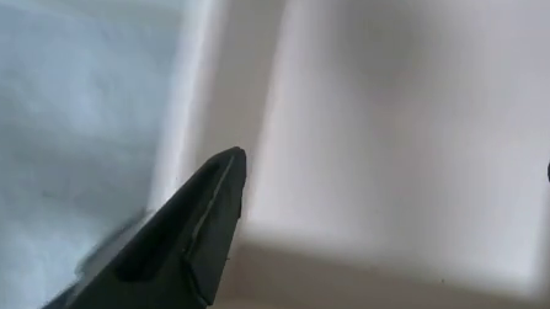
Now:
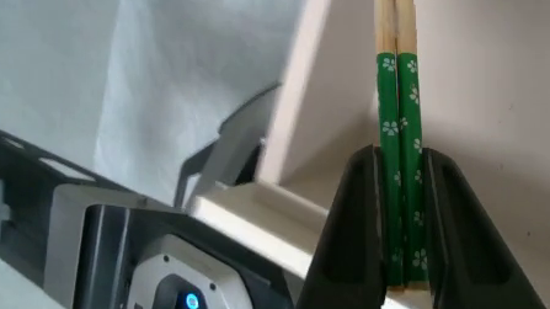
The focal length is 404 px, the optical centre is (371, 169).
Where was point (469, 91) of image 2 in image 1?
[332, 202]
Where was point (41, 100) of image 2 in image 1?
out of view
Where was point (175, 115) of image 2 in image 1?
[17, 256]
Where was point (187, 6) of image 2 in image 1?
[29, 135]
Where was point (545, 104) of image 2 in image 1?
[398, 203]
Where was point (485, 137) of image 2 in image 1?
[353, 240]
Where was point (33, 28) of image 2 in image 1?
out of view
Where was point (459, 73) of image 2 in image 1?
[320, 187]
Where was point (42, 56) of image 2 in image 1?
out of view
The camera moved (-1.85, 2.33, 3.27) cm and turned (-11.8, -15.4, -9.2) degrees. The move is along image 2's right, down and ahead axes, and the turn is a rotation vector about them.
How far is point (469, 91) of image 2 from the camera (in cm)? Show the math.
Same point in image 1: (332, 202)
Lens distortion: small
With the camera's turn undone = (332, 202) rotated by (11.8, 15.4, 9.2) degrees = (443, 120)
Shift in y = 120 - 91 = 29 px
Pixels from centre = 120 - 169 = -49 px
Depth = (focal length * move down - pixels from centre * move ahead) / shift = (404 * 2.33 - (-49) * 3.27) / 29 = (941.32 - (-160.23)) / 29 = 1101.55 / 29 = 38.0 cm
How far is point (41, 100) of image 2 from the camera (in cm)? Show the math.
Same point in image 1: out of view, so can't triangulate
Depth by eye ~ 95.2 cm
